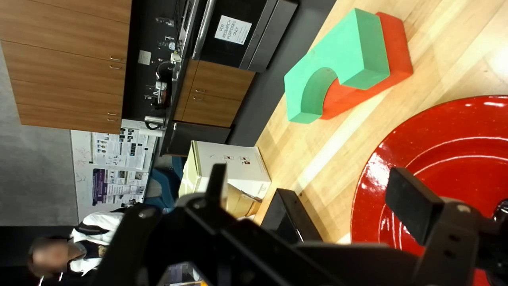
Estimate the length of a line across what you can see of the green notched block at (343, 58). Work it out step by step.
Actual span ≈ 15.1 cm
Opposite edges: (285, 93), (382, 36)
Span in pixels = √((382 − 285)² + (93 − 36)²) = 113 px
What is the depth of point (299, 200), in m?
0.499
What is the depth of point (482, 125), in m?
0.239
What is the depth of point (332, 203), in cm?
42.2
